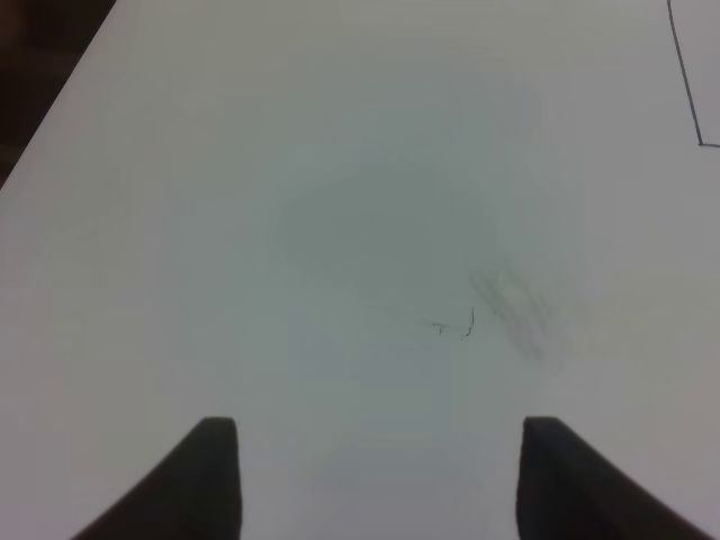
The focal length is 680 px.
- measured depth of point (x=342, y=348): 383 millimetres
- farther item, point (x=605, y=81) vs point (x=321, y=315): Point (x=605, y=81)
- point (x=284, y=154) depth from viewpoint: 458 millimetres
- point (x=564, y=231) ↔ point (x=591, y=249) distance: 20 millimetres
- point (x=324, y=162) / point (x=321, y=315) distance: 117 millimetres
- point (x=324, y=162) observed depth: 456 millimetres
